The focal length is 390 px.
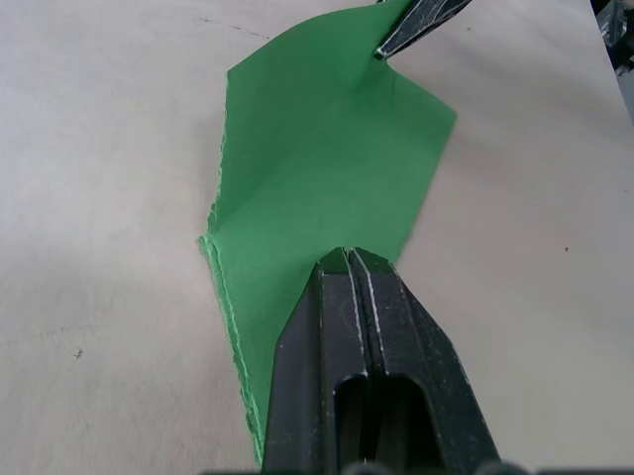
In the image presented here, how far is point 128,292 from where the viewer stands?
9.1 centimetres

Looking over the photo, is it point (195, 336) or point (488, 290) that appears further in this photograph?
point (488, 290)

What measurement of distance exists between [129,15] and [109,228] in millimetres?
94

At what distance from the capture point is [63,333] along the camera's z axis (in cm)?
8.4

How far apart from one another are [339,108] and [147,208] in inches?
2.77

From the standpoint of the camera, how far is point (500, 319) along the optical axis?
112 mm

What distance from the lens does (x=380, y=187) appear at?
0.412ft

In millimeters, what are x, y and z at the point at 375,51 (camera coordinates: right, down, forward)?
(20, -64, 135)

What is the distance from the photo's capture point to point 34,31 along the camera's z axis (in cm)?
12.7

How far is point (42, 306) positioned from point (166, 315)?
2.7 cm

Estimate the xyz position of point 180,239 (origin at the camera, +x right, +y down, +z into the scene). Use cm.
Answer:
(-3.5, 0.1, 9.8)

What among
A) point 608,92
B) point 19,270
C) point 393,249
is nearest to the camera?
point 19,270

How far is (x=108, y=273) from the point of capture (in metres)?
0.092

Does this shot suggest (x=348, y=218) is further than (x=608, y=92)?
No

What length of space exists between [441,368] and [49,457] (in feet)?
0.244

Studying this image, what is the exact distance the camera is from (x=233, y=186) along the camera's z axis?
0.345ft

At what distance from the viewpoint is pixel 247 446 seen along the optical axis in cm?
8.0

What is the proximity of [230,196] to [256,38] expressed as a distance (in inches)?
3.20

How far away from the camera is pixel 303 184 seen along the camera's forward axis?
113mm

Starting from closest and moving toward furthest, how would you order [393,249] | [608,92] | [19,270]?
1. [19,270]
2. [393,249]
3. [608,92]

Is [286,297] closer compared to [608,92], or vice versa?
[286,297]

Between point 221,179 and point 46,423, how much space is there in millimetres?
65

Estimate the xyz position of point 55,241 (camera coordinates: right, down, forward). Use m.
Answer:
(-0.063, 0.001, 0.093)
